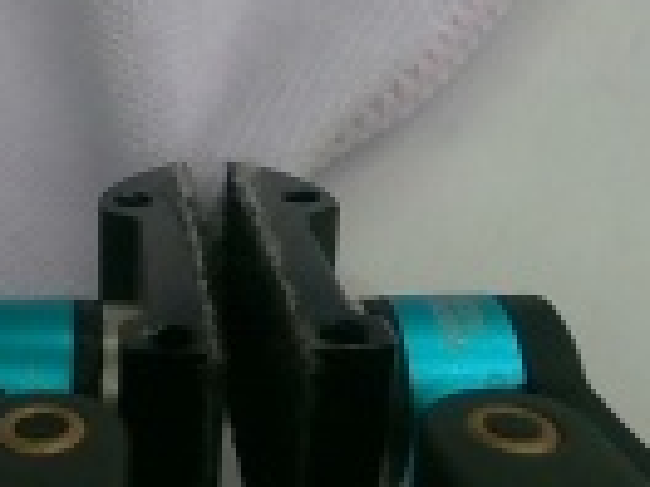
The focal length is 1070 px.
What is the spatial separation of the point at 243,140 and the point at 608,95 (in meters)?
0.049

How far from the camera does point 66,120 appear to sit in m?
0.126

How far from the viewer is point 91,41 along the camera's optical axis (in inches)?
5.15

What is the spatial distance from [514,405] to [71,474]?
30 mm

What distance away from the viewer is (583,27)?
0.146 meters

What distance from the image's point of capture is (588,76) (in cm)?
14.3

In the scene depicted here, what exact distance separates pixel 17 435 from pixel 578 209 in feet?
0.274

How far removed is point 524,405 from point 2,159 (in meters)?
0.073

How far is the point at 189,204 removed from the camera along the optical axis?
4.08 inches

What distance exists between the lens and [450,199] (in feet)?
0.433

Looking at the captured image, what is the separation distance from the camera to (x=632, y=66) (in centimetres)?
14.5

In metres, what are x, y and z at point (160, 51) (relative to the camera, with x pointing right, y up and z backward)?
(-0.020, 0.023, -0.127)

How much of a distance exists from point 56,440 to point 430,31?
0.079 meters

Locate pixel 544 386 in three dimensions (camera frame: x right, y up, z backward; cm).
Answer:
(1.5, -1.0, -8.3)

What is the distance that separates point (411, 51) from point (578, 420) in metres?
0.064

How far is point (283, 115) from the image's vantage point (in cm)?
12.2

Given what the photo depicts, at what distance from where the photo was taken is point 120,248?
9.6 cm

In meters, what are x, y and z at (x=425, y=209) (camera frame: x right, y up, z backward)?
(0.011, 0.004, -0.131)
